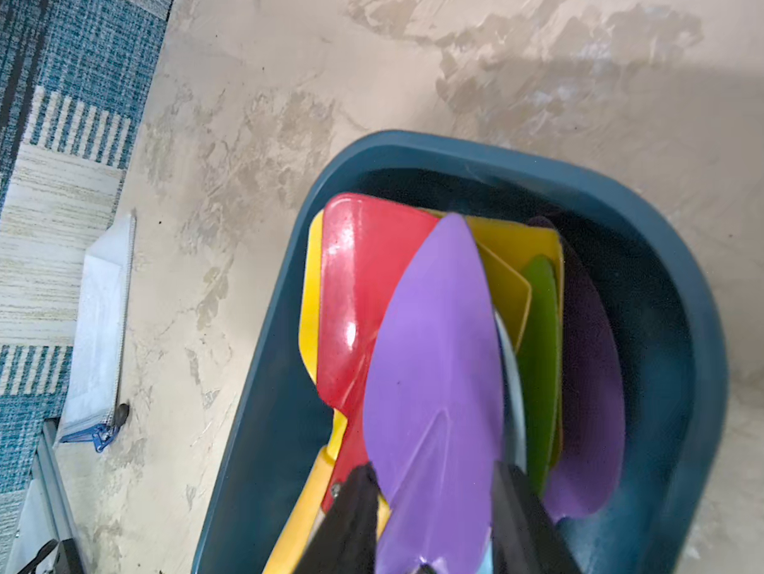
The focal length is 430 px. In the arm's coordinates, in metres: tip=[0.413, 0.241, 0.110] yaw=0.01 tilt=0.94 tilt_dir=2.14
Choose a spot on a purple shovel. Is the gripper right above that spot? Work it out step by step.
Purple shovel: pixel (427, 536)
Where the gripper would land: (526, 463)
Offset right in the image ≈ -0.024 m
Offset up in the image ≈ -0.018 m
Image right, in the arm's axes = (cos(yaw), sin(yaw)) = (cos(0.01), sin(0.01)) = (1.000, 0.010)
Image up, in the arm's axes = (-sin(yaw), cos(yaw)) = (-0.010, 1.000)
Move = offset right * image right + offset up * image up = -0.024 * (1.000, 0.010) + (-0.018) * (-0.010, 1.000) = (-0.024, -0.018) m
New position = tip + move = (0.413, 0.241) + (-0.024, -0.018) = (0.389, 0.223) m
Distance to move = sqrt((-0.024)^2 + (-0.018)^2) = 0.030 m
Lined up (within 0.02 m)? 0.030 >= 0.02, so no
